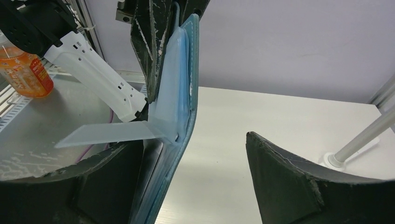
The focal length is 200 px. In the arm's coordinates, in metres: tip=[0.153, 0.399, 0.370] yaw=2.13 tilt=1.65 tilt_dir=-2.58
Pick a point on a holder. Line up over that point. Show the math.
Holder: pixel (179, 103)
Going straight down, the gripper lands at: (194, 135)
Offset right in the image ≈ -0.010 m
Offset up in the image ≈ -0.005 m (measured parallel to the ground, though from here the point appears above the landing spot)
Image right, in the arm's axes = (cos(yaw), sin(yaw)) = (cos(2.13), sin(2.13)) = (-0.531, 0.848)
Image up, in the arm's axes = (-sin(yaw), cos(yaw)) = (-0.848, -0.531)
Move = offset right × image right + offset up × image up = -0.010 × (-0.531, 0.848) + (-0.005) × (-0.848, -0.531) = (0.010, -0.006) m
Target = tip + move = (0.153, 0.399) + (0.010, -0.006) = (0.163, 0.393) m
Length of the move = √(0.010² + (-0.006)²) = 0.012 m
Lined up to begin with (within 0.02 m)? 0.012 < 0.02, so yes
